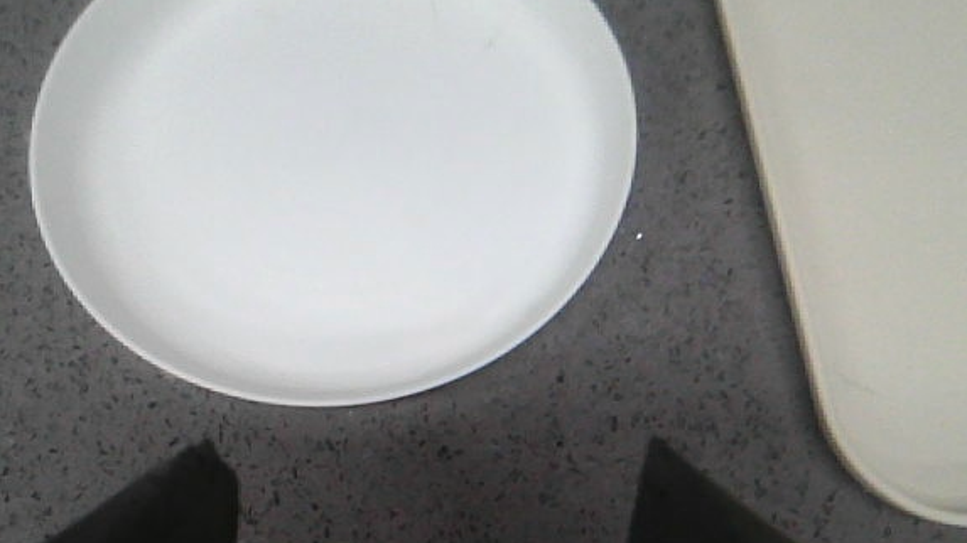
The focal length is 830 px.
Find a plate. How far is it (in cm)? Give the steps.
Position in the image: (333, 162)
Endpoints: (31, 182), (630, 182)
Span in pixels = 630 − 31 = 599 px
Physical span ≈ 17.8 cm
Depth = focal length × physical span ÷ span in pixels = 830 × 17.8 ÷ 599 = 24.7 cm
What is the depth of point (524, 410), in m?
0.238
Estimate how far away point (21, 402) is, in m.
0.245
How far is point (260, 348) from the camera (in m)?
0.243
